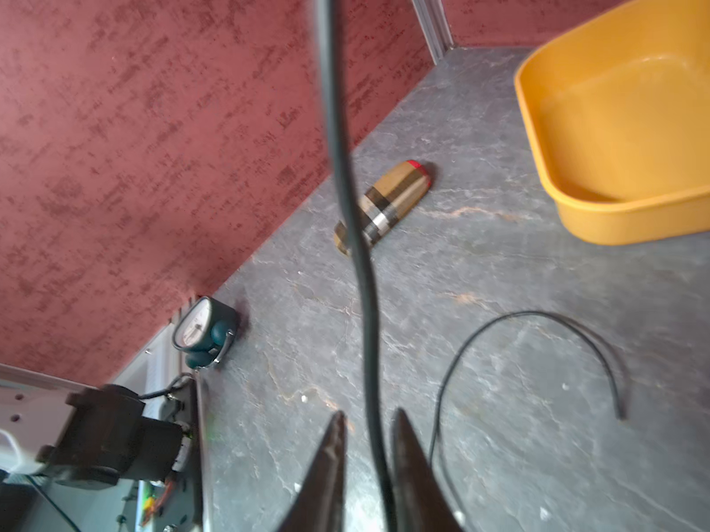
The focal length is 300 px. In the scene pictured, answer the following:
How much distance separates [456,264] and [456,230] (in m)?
0.045

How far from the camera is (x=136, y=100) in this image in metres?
0.469

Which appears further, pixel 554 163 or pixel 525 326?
pixel 554 163

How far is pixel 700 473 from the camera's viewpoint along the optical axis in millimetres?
170

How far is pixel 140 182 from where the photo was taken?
0.523 meters

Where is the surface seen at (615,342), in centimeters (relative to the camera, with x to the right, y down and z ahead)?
(19.6, 5.3, 21.9)

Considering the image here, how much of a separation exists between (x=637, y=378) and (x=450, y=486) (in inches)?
6.04

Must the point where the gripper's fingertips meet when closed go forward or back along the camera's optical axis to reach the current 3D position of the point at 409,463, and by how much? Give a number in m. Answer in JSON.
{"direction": "back", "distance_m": 0.024}

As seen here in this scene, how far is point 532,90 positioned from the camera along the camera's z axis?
0.338 m

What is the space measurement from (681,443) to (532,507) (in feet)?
0.320

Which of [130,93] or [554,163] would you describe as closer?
[554,163]

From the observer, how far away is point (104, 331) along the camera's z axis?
0.618 meters

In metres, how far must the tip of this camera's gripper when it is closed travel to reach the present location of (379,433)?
0.015

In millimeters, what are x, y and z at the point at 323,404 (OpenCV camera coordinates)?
(-34, 143, 338)

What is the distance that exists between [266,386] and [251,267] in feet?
0.810

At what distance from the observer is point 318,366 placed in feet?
1.212

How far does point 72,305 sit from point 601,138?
0.845 m

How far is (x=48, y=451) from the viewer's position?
0.297 metres

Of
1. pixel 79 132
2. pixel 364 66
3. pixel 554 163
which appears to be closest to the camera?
pixel 554 163

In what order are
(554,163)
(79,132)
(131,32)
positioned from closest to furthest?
(554,163) < (131,32) < (79,132)

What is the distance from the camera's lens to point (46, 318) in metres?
0.563

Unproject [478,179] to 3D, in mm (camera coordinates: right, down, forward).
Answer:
(158, -104, 373)

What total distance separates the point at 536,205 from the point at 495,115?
17.4 cm

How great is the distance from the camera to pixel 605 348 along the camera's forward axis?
22.1 cm

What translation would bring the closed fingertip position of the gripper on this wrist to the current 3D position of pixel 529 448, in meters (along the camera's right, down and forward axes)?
(0.126, 0.078, 0.123)

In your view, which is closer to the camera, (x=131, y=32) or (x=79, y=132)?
(x=131, y=32)

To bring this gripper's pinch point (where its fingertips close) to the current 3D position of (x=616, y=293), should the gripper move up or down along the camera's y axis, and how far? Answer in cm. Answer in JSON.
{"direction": "up", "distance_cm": 2.8}
